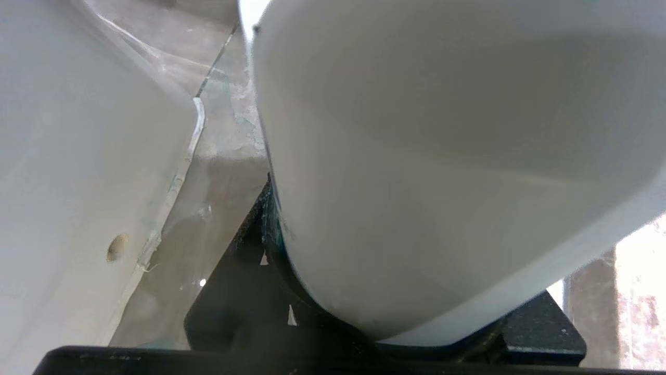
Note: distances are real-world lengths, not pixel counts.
The distance from the point at (197,216) to the point at (158,202) is 27 millimeters.
Of the point at (114,216) and the point at (197,216), the more distant from the viewpoint is the point at (197,216).
From the viewpoint of this photo, the point at (158,202) is 222 millimeters away.
